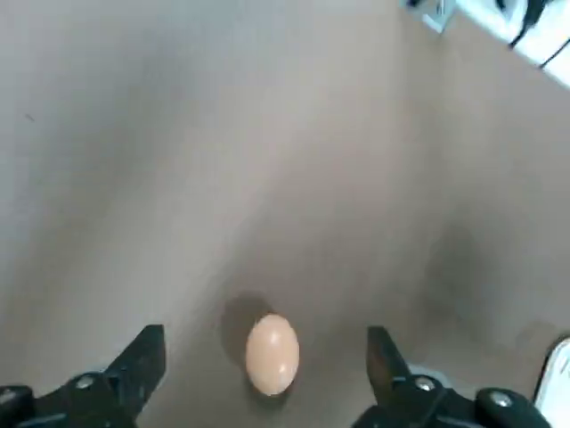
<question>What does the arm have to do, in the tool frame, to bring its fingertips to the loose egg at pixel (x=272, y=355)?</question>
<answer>Left: 4 mm, down: 59 mm, forward: 86 mm</answer>
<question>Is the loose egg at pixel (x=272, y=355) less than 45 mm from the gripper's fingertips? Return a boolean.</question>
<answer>False</answer>
